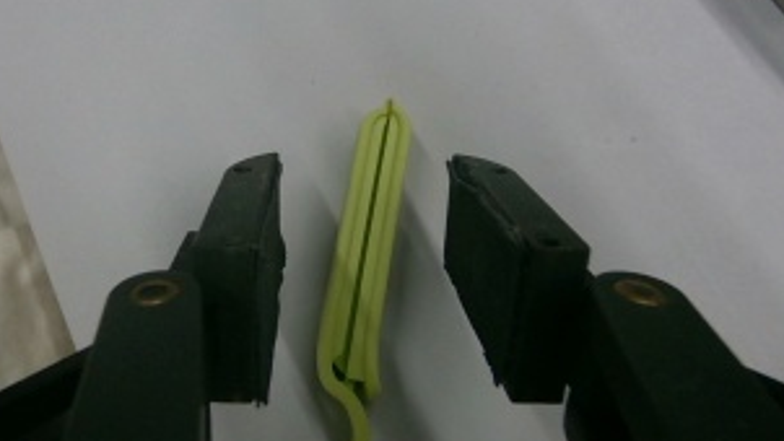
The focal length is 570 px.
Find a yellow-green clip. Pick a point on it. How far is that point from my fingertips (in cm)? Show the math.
Where the fingertips would meet: at (363, 200), depth ~ 11.2 cm
Yellow-green clip: at (362, 258), depth ~ 10.5 cm
Forward = object depth - fingertip depth = 10.5 - 11.2 = -0.7 cm
Right of the fingertips ~ -0.1 cm
Down from the fingertips ~ 1.0 cm
Total distance = sqrt(forward**2 + right**2 + down**2) = sqrt((-0.7)**2 + (-0.1)**2 + 1.0**2) = 1.2 cm
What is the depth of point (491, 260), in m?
0.08
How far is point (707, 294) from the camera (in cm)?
11.3
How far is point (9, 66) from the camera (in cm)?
13.1
